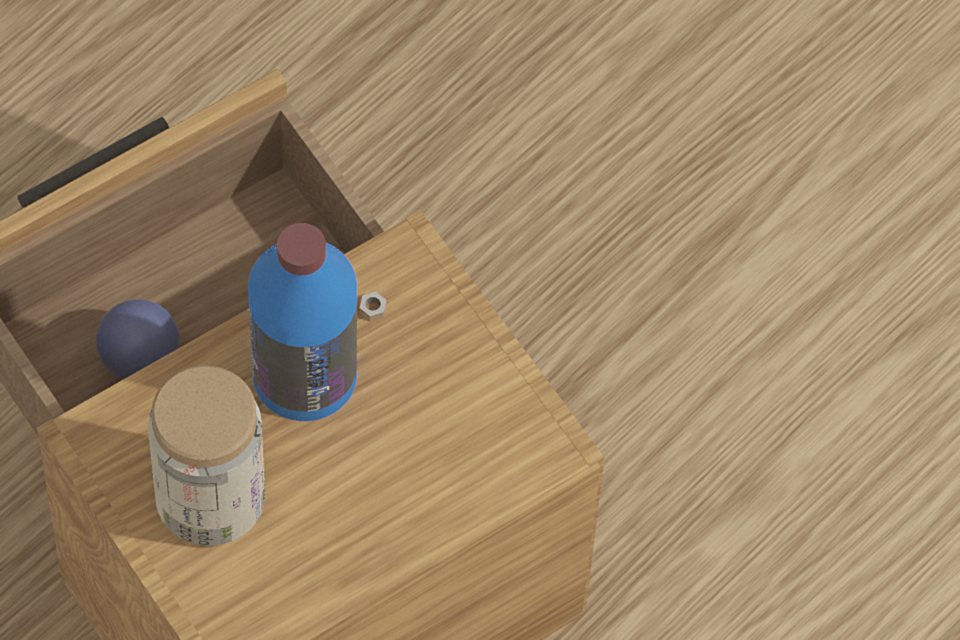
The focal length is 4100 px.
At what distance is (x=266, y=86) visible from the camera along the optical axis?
279.8 centimetres

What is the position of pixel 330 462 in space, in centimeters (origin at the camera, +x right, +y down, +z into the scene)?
(-9.7, 9.2, 265.5)

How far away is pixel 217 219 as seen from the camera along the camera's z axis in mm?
2864

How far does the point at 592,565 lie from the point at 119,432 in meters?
0.40

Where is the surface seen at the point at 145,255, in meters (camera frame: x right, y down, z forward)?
(-0.233, -0.045, 2.850)

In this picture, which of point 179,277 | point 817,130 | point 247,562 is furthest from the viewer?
point 817,130

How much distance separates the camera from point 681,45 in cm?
309.3

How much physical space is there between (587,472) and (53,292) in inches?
16.52

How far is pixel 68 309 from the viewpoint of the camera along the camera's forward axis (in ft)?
9.28

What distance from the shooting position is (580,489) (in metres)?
2.67

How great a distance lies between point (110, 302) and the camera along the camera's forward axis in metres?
2.83

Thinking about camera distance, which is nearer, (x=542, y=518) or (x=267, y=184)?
(x=542, y=518)

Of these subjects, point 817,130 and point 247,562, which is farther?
point 817,130

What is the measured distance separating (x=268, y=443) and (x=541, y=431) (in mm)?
178

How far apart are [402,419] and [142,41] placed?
21.06 inches

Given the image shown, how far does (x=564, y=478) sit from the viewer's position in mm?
2654

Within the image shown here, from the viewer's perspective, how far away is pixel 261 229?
2862 millimetres
